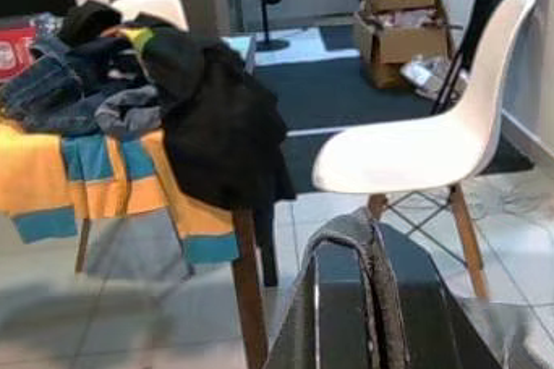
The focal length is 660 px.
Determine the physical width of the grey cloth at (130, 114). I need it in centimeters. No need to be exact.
approx. 9 cm
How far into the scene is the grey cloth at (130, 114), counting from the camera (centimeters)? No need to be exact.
approx. 95 cm
